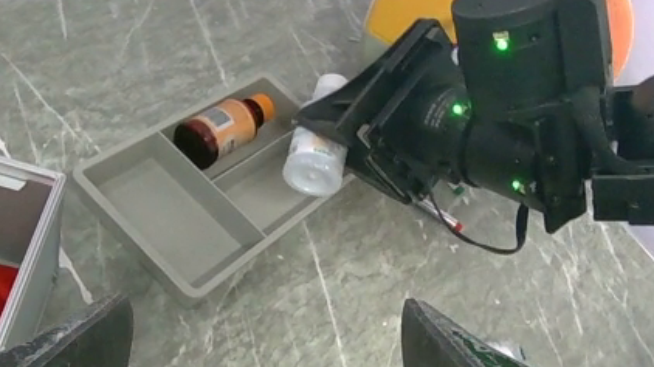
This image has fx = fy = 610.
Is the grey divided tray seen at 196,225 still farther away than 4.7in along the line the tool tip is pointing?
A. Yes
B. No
A
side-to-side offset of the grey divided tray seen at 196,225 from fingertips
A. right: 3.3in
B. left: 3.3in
B
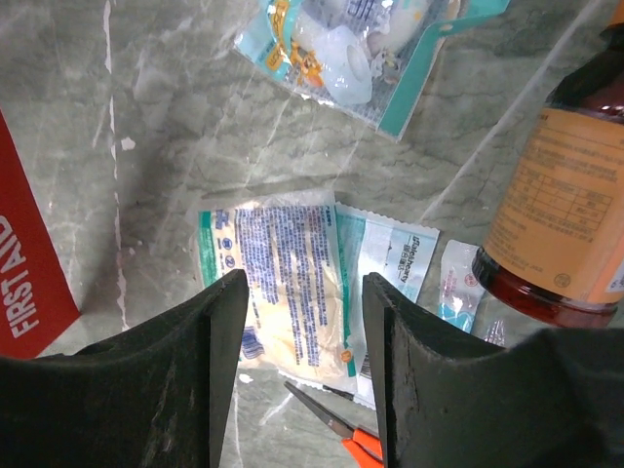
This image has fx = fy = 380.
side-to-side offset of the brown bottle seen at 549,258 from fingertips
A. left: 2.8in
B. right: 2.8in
B
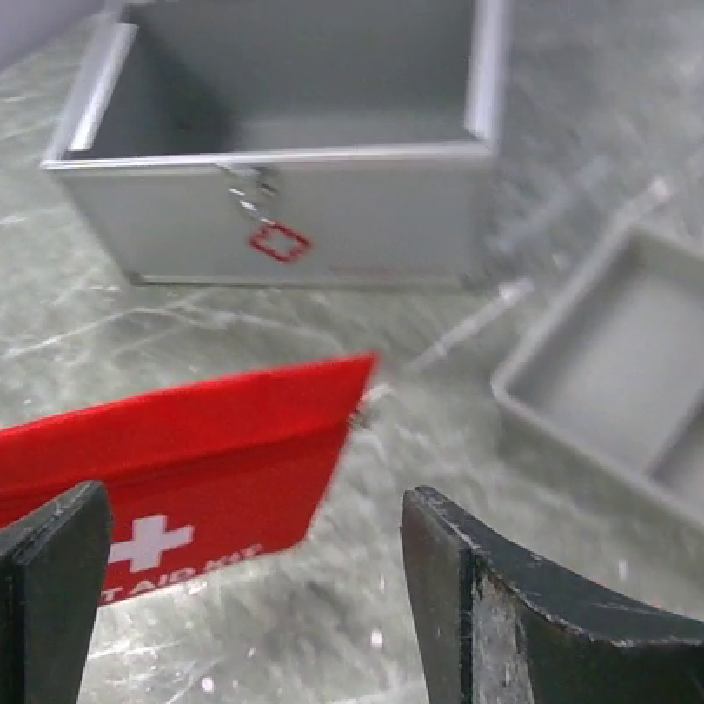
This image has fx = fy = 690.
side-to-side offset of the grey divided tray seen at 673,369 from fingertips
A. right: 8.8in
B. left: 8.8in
A
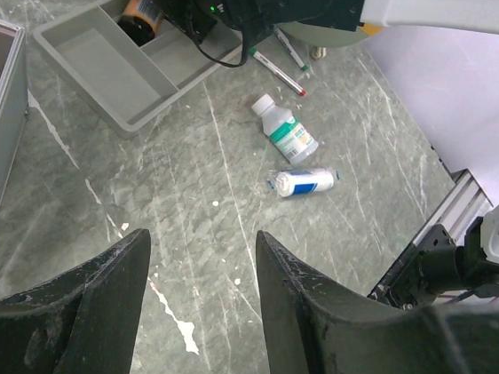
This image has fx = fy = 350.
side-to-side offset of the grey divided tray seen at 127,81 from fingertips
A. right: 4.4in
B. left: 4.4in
B
